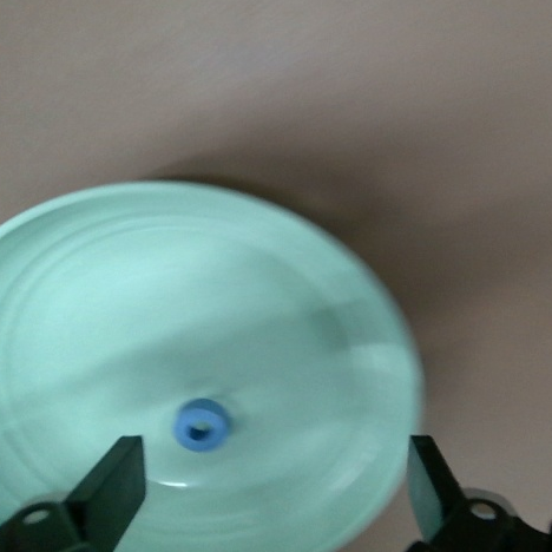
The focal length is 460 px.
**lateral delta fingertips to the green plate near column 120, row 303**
left 2.6 in

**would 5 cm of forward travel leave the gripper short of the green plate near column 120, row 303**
no

